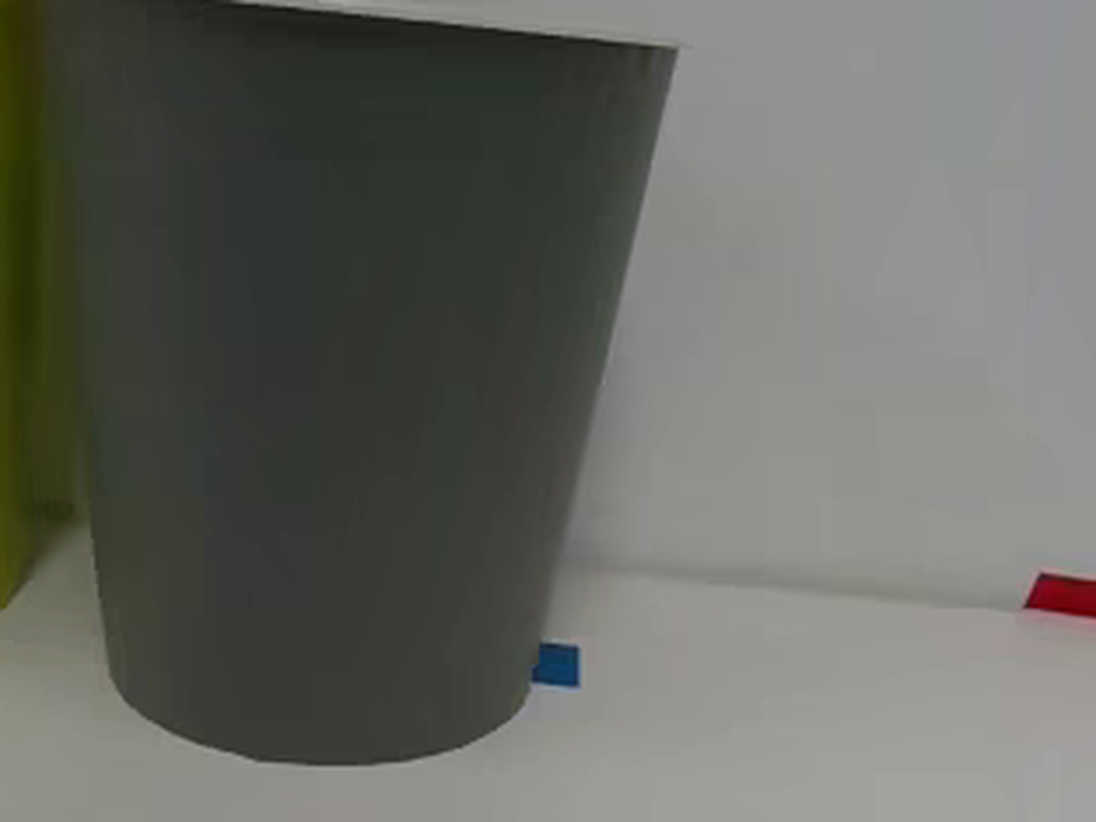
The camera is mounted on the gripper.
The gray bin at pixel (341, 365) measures 6.4 inches across.
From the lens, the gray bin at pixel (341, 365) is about 15.2 inches away.
